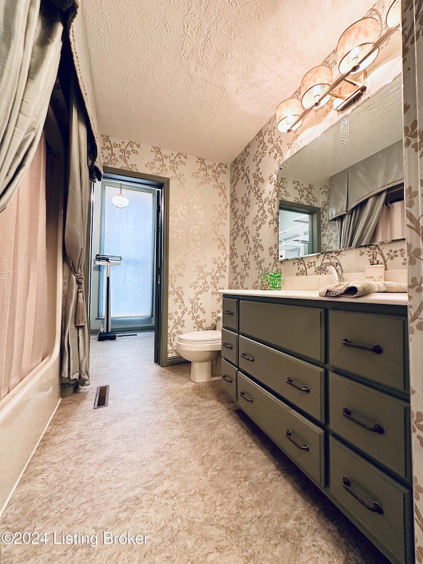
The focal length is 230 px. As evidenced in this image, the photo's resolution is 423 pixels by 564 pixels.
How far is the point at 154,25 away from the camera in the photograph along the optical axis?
1395 millimetres

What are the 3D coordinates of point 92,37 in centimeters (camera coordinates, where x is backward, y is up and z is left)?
(-147, 154, 75)

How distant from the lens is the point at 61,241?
71.0 inches

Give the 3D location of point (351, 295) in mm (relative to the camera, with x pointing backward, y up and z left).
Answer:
(-753, -43, -455)

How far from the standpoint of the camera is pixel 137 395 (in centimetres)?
191

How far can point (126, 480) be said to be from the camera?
1.06 m

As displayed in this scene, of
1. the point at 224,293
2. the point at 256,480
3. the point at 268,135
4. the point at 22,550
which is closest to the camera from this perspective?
the point at 22,550

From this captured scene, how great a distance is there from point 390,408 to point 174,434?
1.19 m

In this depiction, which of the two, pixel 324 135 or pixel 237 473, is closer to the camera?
pixel 237 473

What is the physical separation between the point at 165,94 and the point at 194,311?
80.7 inches

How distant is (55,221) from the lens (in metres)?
1.80

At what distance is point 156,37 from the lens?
146 cm

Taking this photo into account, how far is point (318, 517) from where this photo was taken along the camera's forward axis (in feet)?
2.95

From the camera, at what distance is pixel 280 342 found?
3.60 feet

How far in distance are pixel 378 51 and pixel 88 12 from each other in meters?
1.62

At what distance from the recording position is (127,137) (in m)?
2.42

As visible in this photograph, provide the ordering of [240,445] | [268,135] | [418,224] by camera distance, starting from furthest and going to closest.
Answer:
1. [268,135]
2. [240,445]
3. [418,224]

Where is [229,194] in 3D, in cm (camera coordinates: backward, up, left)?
(-289, 109, -23)

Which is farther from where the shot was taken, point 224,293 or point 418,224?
point 224,293

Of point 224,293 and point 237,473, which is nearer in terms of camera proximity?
point 237,473

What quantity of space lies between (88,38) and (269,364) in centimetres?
225

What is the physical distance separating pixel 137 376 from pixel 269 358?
1.64 metres

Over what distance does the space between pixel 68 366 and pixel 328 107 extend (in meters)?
2.63
